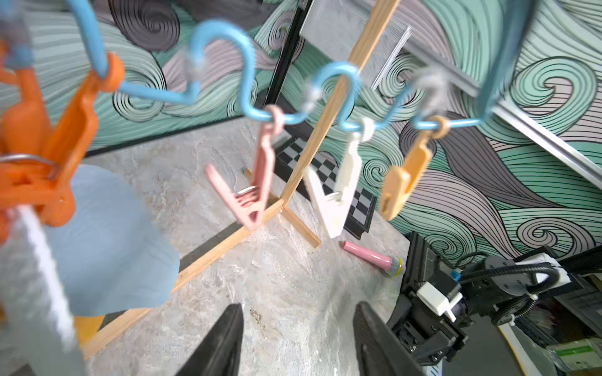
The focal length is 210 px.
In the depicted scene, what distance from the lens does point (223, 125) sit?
26.68 inches

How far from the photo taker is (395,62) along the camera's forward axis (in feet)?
2.033

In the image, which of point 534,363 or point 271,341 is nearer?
point 271,341

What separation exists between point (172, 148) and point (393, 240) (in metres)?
0.705

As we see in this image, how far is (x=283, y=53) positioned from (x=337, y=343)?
0.835 metres

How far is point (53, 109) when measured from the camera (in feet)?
1.230

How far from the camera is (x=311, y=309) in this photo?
437 millimetres

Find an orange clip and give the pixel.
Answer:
(58, 182)

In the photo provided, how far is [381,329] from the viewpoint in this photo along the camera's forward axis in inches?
2.91

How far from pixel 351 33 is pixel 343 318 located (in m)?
0.680

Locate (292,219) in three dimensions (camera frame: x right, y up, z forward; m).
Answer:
(-0.012, -0.068, 0.549)

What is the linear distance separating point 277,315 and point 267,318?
1.9cm

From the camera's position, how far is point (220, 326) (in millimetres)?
76

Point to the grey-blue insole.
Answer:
[107, 247]

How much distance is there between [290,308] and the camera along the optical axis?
419 mm

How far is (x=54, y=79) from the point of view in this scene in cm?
35.4

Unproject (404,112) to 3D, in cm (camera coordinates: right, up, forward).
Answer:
(33.6, 23.1, 65.8)

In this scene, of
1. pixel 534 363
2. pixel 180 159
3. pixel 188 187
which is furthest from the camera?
pixel 534 363

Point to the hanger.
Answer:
(153, 95)

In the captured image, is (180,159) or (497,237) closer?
(180,159)
